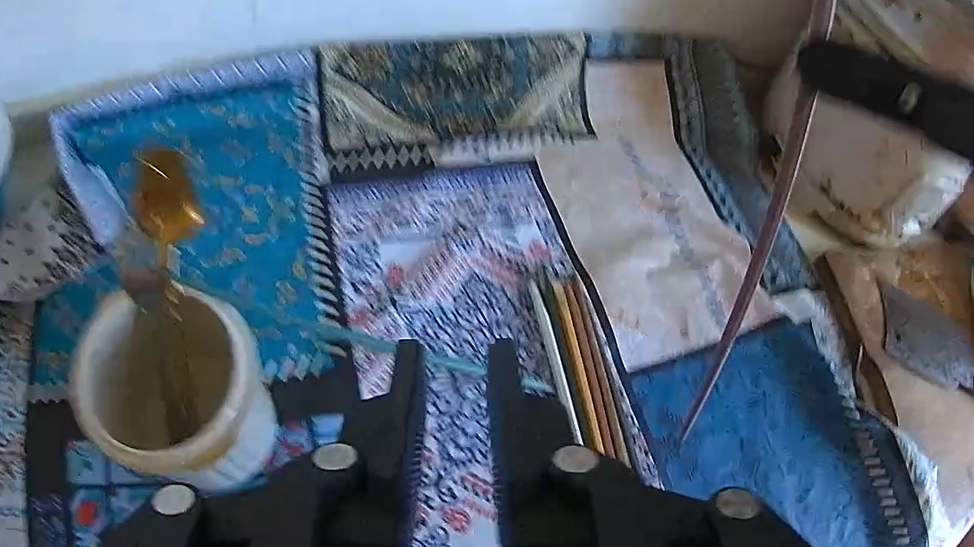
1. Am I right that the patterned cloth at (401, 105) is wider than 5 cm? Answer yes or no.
yes
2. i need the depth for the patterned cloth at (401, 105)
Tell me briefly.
The camera is separated from the patterned cloth at (401, 105) by 45 cm.
